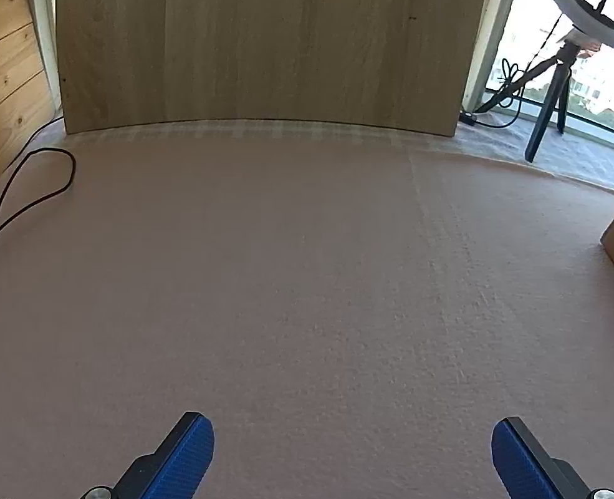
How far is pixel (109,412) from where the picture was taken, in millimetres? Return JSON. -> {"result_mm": 214}
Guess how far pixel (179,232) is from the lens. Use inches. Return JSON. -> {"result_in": 13.0}
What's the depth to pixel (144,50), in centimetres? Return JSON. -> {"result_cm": 41.6}
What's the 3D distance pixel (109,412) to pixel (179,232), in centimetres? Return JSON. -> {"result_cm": 16.7}
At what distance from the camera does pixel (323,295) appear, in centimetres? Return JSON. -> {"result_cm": 28.5}
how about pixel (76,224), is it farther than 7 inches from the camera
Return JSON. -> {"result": true}
